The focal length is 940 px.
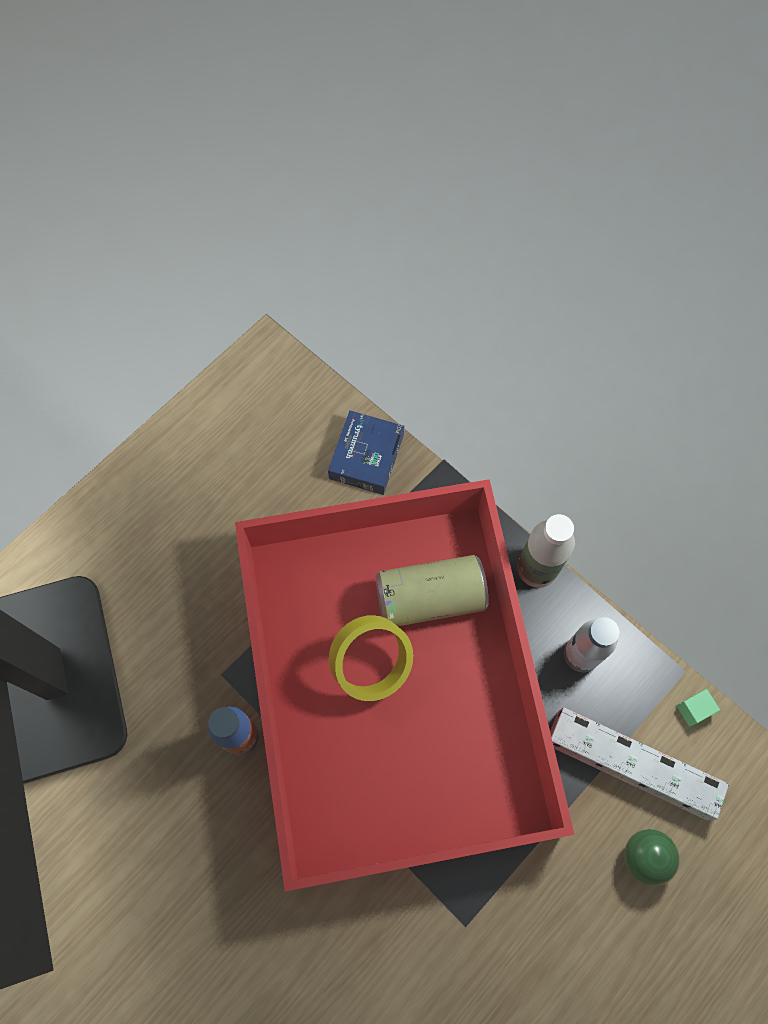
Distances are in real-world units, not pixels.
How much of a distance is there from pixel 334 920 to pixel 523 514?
3.909 ft

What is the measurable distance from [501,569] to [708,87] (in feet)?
6.46

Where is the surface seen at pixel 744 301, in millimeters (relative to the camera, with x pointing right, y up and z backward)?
(864, 504, -2241)

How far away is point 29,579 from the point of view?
112.8 centimetres

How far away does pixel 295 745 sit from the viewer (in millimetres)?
1059

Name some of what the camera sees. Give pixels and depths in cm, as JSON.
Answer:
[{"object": "bottle", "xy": [591, 644], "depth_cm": 100.2}]

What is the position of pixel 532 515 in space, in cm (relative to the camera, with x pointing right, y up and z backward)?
(32.5, -0.8, -205.1)

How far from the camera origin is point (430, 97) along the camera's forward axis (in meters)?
2.45

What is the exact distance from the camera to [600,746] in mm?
1028

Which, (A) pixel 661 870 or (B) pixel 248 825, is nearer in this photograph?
(A) pixel 661 870

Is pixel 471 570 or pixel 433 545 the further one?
pixel 433 545

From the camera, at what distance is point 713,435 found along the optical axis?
211.9 centimetres

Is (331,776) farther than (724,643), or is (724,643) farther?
(724,643)

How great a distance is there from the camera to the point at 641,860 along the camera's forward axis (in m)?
0.97

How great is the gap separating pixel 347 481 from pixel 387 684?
260 millimetres

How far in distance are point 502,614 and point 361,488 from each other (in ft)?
0.77

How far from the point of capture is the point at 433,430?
2.12m

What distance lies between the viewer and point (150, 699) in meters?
1.08
